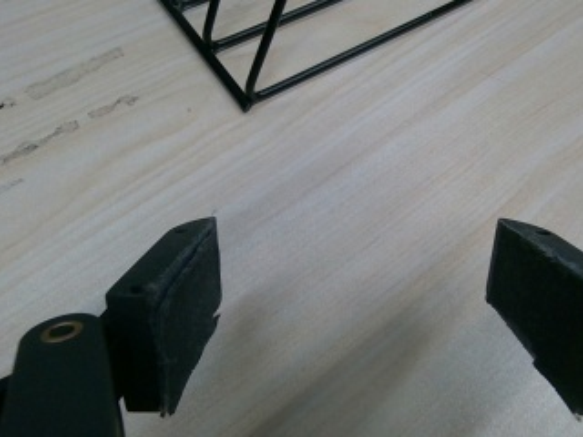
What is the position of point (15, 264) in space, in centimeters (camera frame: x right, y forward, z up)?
(-8.7, 13.1, -1.5)

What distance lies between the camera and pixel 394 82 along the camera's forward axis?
0.162 m

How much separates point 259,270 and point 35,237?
7.4 cm

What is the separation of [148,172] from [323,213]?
0.210 feet

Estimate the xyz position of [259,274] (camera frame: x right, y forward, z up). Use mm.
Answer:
(-10, 129, -18)

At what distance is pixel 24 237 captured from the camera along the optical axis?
0.443 feet

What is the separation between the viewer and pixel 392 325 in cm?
12.1

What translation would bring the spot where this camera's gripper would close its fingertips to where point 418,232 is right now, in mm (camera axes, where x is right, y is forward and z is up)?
(26, 21, 3)

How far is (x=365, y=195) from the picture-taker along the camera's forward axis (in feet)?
0.459

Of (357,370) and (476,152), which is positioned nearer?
(357,370)

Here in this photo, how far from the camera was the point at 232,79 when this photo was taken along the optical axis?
0.160 meters

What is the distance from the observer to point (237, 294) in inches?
4.96

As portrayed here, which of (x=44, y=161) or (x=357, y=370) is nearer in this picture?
(x=357, y=370)

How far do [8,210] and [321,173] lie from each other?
4.21 inches

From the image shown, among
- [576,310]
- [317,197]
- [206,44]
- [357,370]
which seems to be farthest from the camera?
[206,44]

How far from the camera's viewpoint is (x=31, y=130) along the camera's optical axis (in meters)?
0.153

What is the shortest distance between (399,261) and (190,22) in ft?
0.446

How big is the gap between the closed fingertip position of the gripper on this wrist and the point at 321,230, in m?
0.024

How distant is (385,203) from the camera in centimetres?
13.9

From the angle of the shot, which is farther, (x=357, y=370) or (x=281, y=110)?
(x=281, y=110)

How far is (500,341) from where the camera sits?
0.118m

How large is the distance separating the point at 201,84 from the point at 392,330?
0.118 metres

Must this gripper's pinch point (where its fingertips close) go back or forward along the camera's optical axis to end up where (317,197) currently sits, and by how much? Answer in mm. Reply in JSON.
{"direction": "forward", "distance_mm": 27}

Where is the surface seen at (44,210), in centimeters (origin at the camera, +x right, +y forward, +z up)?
(-8.3, 13.9, 0.3)

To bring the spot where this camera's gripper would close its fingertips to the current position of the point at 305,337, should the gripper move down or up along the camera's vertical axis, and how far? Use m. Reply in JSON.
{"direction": "down", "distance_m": 0.029}

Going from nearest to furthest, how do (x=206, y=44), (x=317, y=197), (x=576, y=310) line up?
(x=576, y=310)
(x=317, y=197)
(x=206, y=44)

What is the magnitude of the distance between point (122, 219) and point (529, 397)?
140 millimetres
